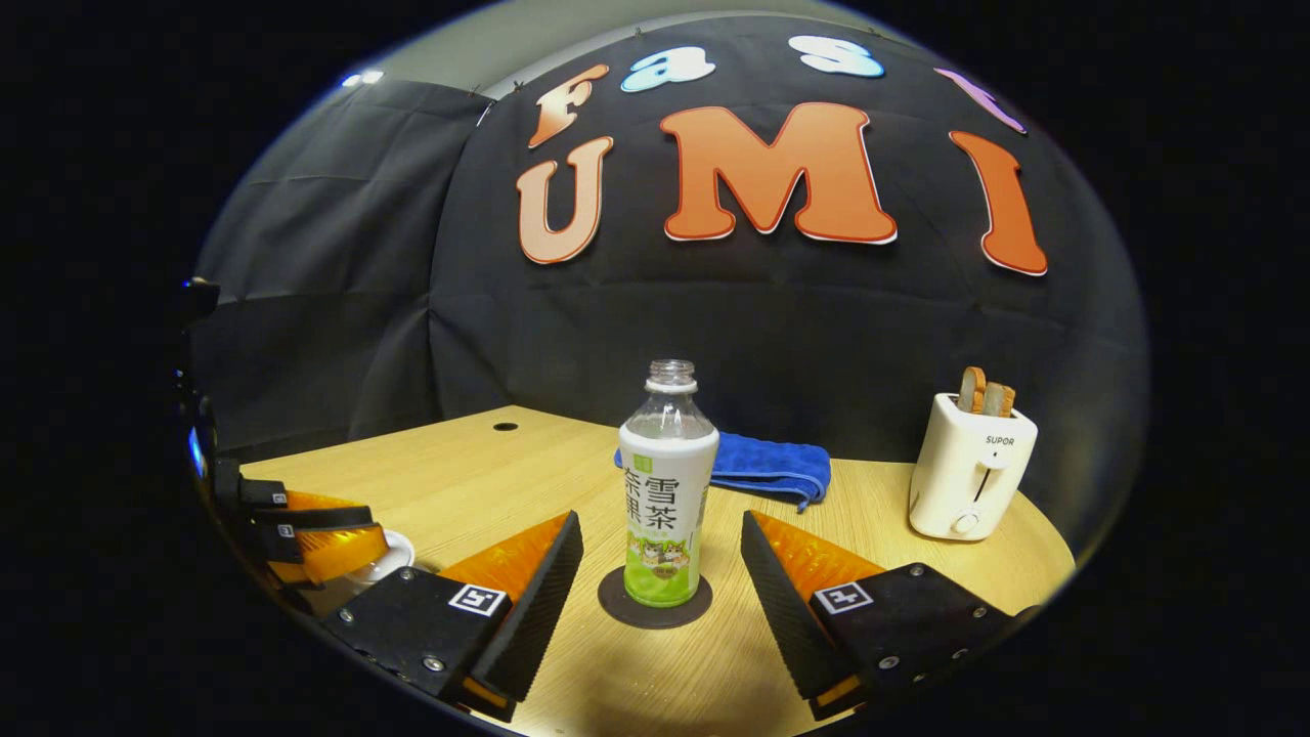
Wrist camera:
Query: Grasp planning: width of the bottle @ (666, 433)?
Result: about 1.7 in
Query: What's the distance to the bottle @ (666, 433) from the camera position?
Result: about 6.0 in
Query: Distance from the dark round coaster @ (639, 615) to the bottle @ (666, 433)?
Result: about 6.2 in
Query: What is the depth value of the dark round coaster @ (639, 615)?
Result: about 6.7 in
